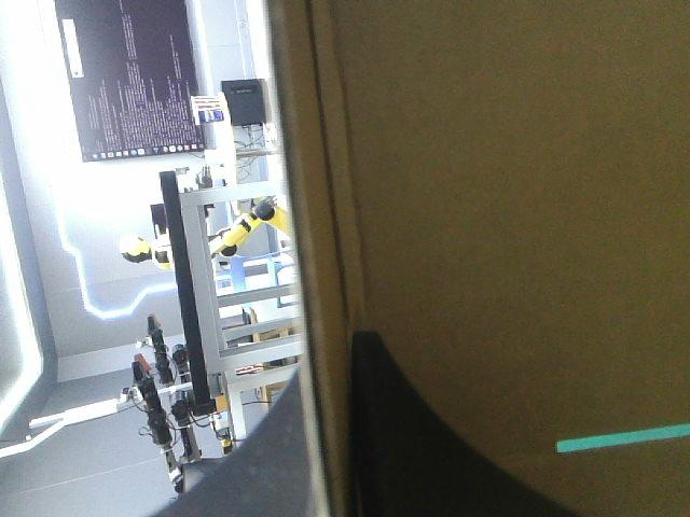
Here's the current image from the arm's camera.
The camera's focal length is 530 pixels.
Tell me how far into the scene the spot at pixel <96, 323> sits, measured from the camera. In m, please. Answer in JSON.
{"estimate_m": 4.45}
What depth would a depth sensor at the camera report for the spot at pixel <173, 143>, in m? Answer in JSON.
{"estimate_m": 4.32}
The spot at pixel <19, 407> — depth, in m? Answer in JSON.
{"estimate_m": 3.92}
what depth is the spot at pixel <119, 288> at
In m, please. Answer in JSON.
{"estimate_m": 4.44}
